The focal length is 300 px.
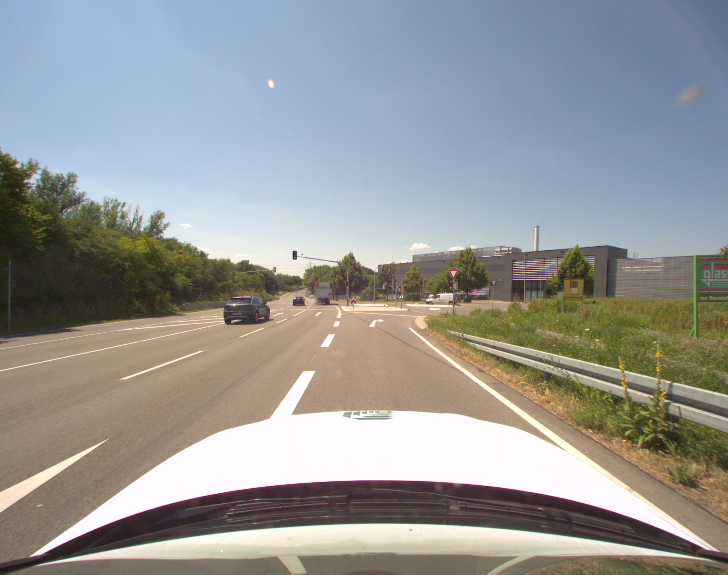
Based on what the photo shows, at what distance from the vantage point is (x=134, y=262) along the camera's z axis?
82.9 feet

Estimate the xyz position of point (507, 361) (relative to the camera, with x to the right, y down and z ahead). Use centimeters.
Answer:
(302, 154, 638)

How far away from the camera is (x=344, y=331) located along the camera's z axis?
41.5ft

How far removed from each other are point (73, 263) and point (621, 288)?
77.1m

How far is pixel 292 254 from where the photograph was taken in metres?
36.4

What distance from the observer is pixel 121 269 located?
28.6 m

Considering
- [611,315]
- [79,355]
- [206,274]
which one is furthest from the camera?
[206,274]

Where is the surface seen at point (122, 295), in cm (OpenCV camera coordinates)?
(-2066, 73, 2606)

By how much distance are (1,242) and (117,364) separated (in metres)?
17.1

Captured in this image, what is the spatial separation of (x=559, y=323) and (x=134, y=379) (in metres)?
19.7

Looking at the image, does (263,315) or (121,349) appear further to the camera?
(263,315)

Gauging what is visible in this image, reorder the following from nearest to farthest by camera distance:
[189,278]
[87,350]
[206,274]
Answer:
1. [87,350]
2. [189,278]
3. [206,274]

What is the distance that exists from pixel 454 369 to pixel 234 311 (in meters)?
12.9

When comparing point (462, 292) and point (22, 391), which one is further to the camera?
point (462, 292)

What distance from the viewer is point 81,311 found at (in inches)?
816

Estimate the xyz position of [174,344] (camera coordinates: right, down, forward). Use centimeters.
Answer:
(-623, 184, 996)

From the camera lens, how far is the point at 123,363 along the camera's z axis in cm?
703

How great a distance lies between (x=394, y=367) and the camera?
6.30 meters

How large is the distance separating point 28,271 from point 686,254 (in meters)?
78.5

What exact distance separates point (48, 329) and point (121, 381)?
15.7 metres

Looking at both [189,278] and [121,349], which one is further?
[189,278]

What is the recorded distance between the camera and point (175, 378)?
5812 millimetres

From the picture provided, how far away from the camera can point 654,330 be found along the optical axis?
14.1 m
